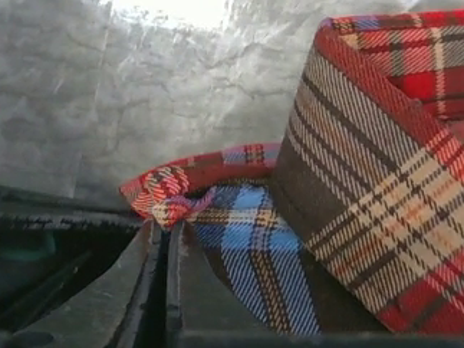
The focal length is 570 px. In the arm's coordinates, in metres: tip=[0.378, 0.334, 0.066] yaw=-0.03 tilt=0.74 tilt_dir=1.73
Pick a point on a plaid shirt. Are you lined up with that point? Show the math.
Plaid shirt: at (446, 190)
Going straight down, the gripper lands at: (197, 199)
Error right in the image: about 0.070 m
Error up in the image: about 0.014 m
Image right, in the arm's axes = (cos(yaw), sin(yaw)) = (cos(-0.03), sin(-0.03)) = (1.000, -0.030)
Image up, in the arm's axes = (-sin(yaw), cos(yaw)) = (0.030, 1.000)
Move = error right * image right + error up * image up = 0.070 * (1.000, -0.030) + 0.014 * (0.030, 1.000) = (0.070, 0.012) m
Goal = tip + move = (0.378, 0.334) + (0.070, 0.012) = (0.448, 0.346) m
Distance to move = sqrt(0.070^2 + 0.012^2) = 0.071 m
Lined up (within 0.02 m)? 0.071 >= 0.02, so no
